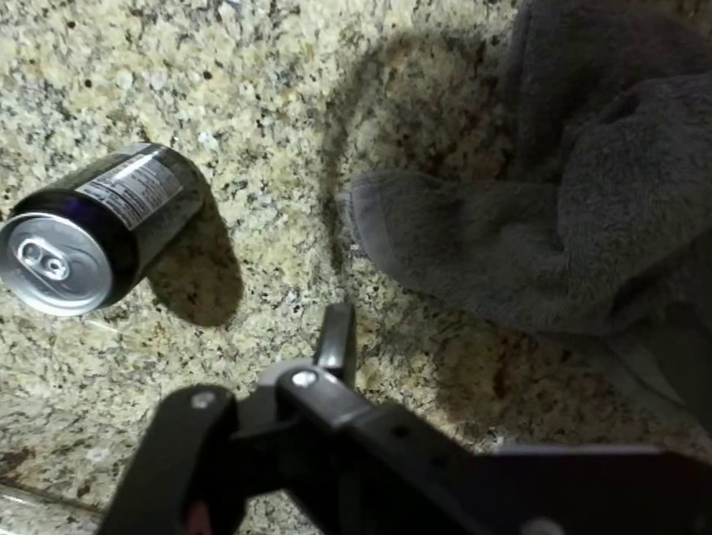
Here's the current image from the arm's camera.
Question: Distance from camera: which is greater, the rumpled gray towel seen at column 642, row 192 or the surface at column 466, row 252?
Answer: I'd go with the surface at column 466, row 252.

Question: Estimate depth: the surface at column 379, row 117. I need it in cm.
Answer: It's about 35.4 centimetres away.

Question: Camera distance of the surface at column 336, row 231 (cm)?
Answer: The depth is 38.9 centimetres.

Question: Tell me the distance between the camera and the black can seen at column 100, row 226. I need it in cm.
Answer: The black can seen at column 100, row 226 sits about 27.8 centimetres away.

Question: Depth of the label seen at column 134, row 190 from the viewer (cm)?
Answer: Somewhere near 30.8 centimetres.

